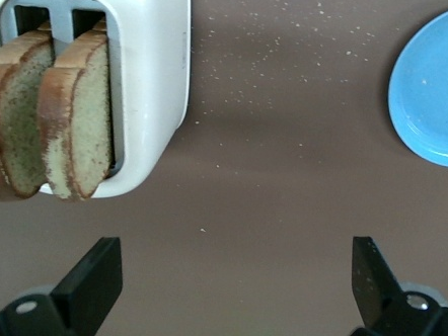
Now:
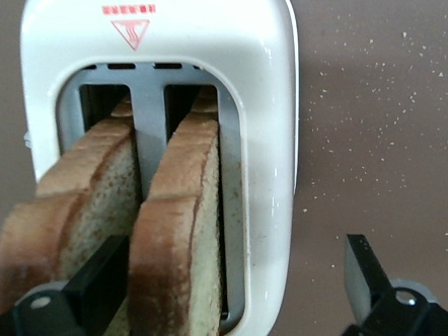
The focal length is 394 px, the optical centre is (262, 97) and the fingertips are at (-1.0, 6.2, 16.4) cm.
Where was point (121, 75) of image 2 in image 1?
[42, 0]
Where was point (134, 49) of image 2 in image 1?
out of view
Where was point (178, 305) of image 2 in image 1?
[64, 117]
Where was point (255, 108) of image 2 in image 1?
[129, 27]
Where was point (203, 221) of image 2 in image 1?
[87, 87]
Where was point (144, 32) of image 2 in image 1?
out of view
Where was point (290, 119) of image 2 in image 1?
[156, 38]
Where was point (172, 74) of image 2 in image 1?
[77, 2]
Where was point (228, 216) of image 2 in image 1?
[114, 98]
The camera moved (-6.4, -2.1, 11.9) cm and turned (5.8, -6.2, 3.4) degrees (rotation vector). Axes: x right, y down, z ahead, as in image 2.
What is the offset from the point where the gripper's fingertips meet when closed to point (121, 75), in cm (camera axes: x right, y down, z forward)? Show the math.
In image 1: (42, 0)
Lens distortion: small, but the shift is too small to rely on once the turn is undone
Depth ≈ 18.2 cm
Right of the camera = (x - centre x) * depth / focal length = (121 - 262) * 18.2 / 394 = -6.5 cm
Down from the camera = (y - centre y) * depth / focal length = (75 - 97) * 18.2 / 394 = -1.0 cm
Offset = (right, down, depth) - fingertips = (-6.5, -1.0, 18.2) - (-1.0, 6.2, 16.4) = (-5.5, -7.2, 1.8) cm
Between the fingers? no
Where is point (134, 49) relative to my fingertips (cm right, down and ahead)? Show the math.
In image 1: out of view, so can't triangulate
Depth ≈ 17.4 cm
Right of the camera = (x - centre x) * depth / focal length = (134 - 262) * 17.4 / 394 = -5.7 cm
Down from the camera = (y - centre y) * depth / focal length = (49 - 97) * 17.4 / 394 = -2.1 cm
Offset = (right, down, depth) - fingertips = (-5.7, -2.1, 17.4) - (-1.0, 6.2, 16.4) = (-4.7, -8.3, 1.0) cm
Between the fingers? no
